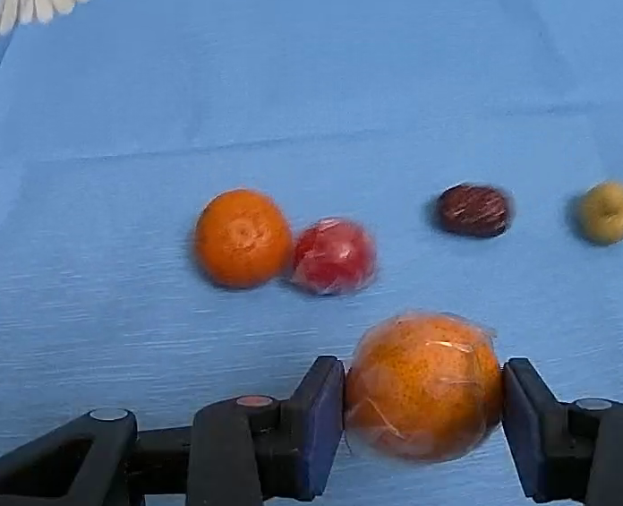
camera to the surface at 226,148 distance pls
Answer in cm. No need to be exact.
31 cm
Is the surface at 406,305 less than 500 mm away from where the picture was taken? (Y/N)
Y
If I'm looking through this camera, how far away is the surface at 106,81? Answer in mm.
341 mm
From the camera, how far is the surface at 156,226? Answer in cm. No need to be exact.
29 cm
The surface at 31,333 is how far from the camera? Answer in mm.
261 mm
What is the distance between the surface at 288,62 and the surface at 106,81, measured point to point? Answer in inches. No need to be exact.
4 in
